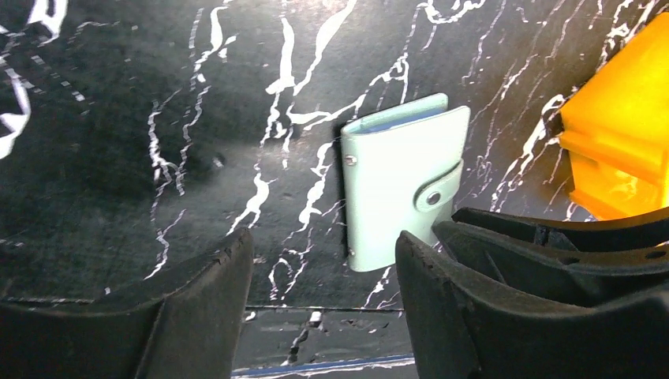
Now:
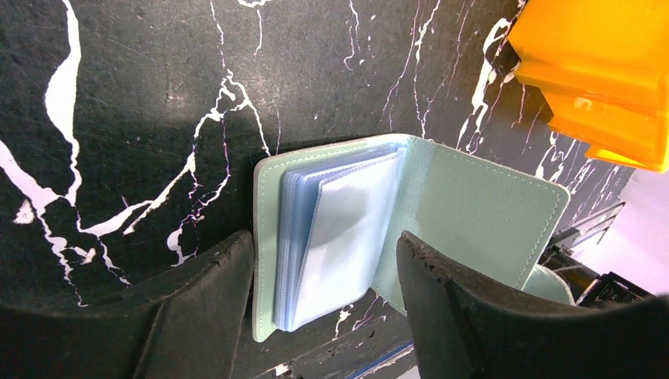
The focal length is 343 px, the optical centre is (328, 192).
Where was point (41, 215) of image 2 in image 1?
[279, 92]
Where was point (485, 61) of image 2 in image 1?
[541, 120]
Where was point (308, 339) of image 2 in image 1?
[347, 294]
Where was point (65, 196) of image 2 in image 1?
[295, 86]
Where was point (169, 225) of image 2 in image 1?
[326, 137]
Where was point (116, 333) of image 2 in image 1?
on the gripper
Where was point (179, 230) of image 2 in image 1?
[329, 144]
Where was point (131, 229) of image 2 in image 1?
[309, 127]
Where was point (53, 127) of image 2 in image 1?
[314, 45]
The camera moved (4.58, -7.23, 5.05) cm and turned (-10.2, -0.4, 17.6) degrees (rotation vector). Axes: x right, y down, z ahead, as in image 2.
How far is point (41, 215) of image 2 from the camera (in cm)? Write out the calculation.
In image 1: (279, 92)
Lens distortion: small
Without the rotation = (279, 92) rotated by (10.2, 0.4, -17.6) degrees = (239, 44)
Disparity in x = 239 - 41 = 198 px
Pixels from centre = 239 - 328 = -89 px
Depth = (focal length * move right - pixels from centre * move ahead) / disparity = (343 * 4.58 - (-89) * 5.05) / 198 = (1570.94 - (-449.45)) / 198 = 2020.39 / 198 = 10.2 cm
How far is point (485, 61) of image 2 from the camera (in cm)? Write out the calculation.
In image 1: (541, 120)
Lens distortion: small
Without the rotation = (541, 120) rotated by (10.2, 0.4, -17.6) degrees = (516, -15)
Disparity in y = -15 - 61 = -76 px
Pixels from centre = -15 - 192 = -207 px
Depth = (focal length * move down - pixels from centre * move ahead) / disparity = (343 * (-7.23) - (-207) * 5.05) / (-76) = (-2479.89 - (-1045.35)) / (-76) = -1434.54 / (-76) = 18.9 cm
